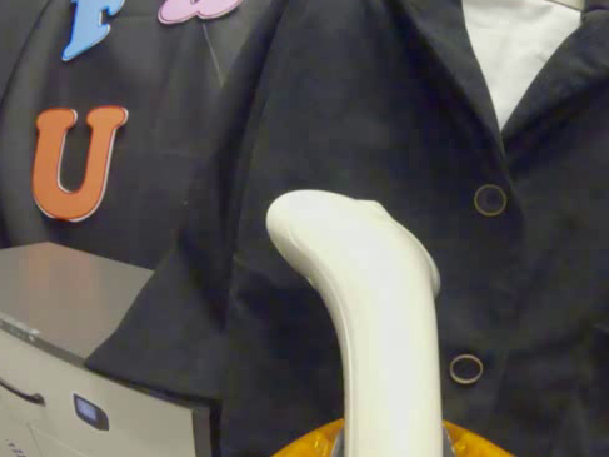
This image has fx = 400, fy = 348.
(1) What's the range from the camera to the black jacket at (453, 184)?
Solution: About 23.8cm.
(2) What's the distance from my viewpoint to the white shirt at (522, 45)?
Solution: It's about 26.2cm away.
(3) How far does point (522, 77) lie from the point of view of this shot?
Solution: About 25.7cm from the camera.
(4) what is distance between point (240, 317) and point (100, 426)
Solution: Estimated: 22.5cm.
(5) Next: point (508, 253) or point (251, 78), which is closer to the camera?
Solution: Point (508, 253) is in front.
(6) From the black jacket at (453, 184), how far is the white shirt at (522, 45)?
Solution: That's roughly 16.5cm.
